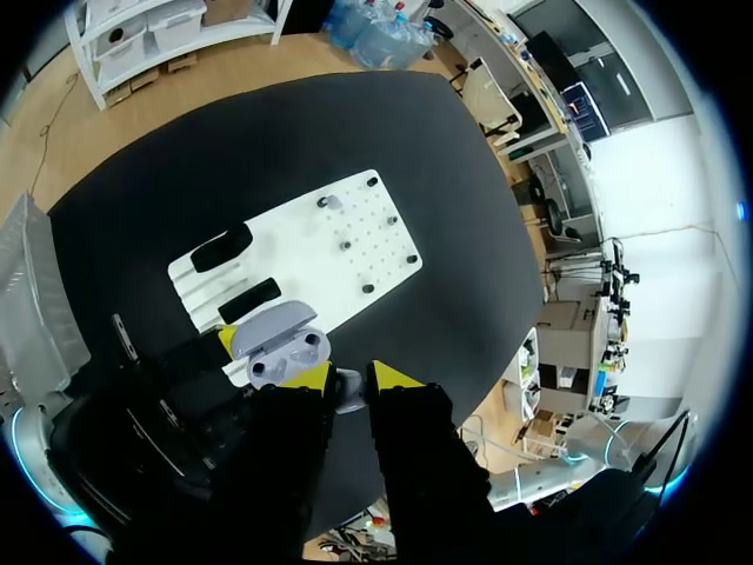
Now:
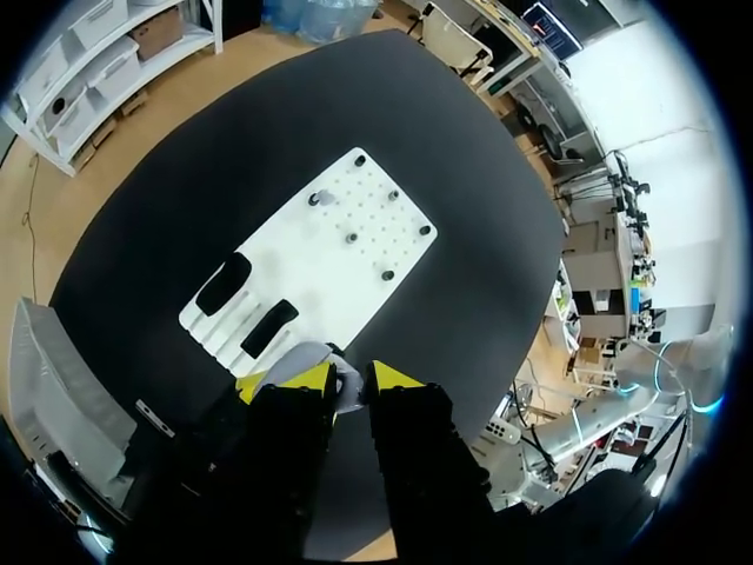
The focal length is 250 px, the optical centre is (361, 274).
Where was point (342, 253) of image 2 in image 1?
[333, 256]
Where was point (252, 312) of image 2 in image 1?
[237, 284]
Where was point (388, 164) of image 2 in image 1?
[396, 192]
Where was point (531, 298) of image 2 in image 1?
[496, 350]
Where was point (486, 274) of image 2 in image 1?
[458, 316]
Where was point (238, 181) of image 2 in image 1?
[261, 165]
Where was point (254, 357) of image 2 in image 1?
[227, 323]
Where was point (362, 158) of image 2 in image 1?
[375, 180]
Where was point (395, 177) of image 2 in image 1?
[399, 205]
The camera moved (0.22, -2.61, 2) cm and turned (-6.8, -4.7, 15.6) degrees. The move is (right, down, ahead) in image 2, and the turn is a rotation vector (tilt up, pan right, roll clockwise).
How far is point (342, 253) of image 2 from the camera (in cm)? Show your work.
In image 1: (333, 256)
Lens distortion: small
Without the rotation = (333, 256) rotated by (6.8, 4.7, -15.6) degrees = (345, 232)
Disparity in y = 232 - 253 = -21 px
Pixels from centre = 232 - 274 = -42 px
Depth = (focal length * move down - pixels from centre * move ahead) / disparity = (250 * (-2.61) - (-42) * 2) / (-21) = (-652.5 - (-84)) / (-21) = -568.5 / (-21) = 27.1 cm
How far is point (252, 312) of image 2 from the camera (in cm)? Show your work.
In image 1: (237, 284)
Lens distortion: too large to triangulate
Depth ~ 23.7 cm
